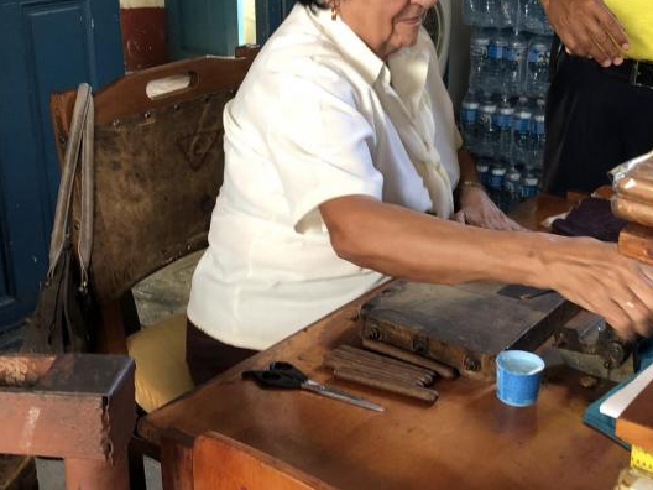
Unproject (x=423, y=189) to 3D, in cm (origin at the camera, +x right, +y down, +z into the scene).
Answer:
(17, -10, 166)

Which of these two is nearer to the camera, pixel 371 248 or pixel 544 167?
pixel 371 248

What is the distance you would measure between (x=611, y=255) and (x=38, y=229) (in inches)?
96.5

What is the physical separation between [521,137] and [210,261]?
288 cm

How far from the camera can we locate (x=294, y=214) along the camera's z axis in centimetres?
142

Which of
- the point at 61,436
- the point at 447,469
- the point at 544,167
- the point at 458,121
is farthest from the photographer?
the point at 458,121

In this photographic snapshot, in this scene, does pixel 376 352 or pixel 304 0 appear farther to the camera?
pixel 304 0

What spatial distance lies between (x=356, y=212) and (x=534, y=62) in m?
3.04

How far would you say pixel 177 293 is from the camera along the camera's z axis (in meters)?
3.72

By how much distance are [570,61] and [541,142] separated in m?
2.00

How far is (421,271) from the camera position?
1328 mm

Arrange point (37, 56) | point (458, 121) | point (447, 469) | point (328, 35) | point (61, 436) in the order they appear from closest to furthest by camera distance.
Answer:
point (61, 436) < point (447, 469) < point (328, 35) < point (37, 56) < point (458, 121)

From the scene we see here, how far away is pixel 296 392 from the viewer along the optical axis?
1206 millimetres

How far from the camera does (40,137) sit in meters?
3.13

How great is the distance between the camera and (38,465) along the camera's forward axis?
8.75ft

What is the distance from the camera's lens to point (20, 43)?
3.01 metres

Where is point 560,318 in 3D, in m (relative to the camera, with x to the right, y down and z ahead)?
(0.33, 0.10, 1.32)

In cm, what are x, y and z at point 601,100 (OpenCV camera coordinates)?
(64, -33, 216)

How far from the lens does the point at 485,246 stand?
1246 mm

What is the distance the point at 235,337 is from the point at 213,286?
0.10 m

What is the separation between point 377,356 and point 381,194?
0.29 metres

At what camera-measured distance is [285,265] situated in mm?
1574
